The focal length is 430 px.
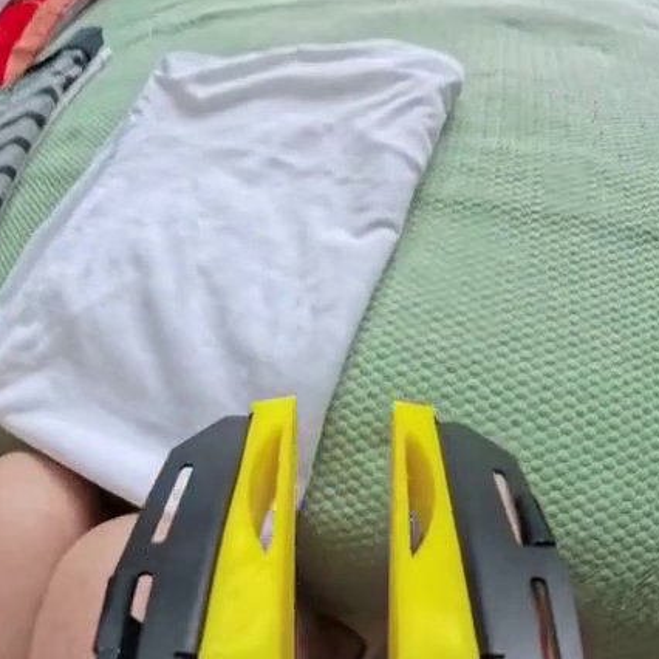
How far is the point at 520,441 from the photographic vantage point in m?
0.19

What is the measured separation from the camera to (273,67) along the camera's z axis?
14.29 inches

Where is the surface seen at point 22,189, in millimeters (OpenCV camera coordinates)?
(-299, -151, 363)

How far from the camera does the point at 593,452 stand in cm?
17.7

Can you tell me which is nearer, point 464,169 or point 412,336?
point 412,336

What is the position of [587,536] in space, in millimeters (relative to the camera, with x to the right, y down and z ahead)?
(121, 92, 164)

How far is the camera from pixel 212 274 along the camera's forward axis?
0.26 m

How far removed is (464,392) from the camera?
20.2 centimetres

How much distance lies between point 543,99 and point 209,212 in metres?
0.26

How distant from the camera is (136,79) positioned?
1.317 ft

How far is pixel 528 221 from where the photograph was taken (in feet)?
0.80

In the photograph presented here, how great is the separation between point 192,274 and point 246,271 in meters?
0.04

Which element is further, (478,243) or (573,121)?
(573,121)

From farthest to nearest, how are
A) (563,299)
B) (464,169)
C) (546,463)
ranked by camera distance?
(464,169), (563,299), (546,463)

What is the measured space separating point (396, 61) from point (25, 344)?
14.33 inches

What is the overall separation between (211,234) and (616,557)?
29.9 cm

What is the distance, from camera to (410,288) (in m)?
0.23

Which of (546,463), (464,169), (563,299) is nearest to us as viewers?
(546,463)

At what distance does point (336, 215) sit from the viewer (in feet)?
0.89

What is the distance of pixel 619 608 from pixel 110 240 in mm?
393

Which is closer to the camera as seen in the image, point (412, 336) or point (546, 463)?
point (546, 463)

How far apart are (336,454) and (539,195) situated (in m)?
0.20

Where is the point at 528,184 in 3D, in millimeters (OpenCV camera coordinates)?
(124, -96, 256)
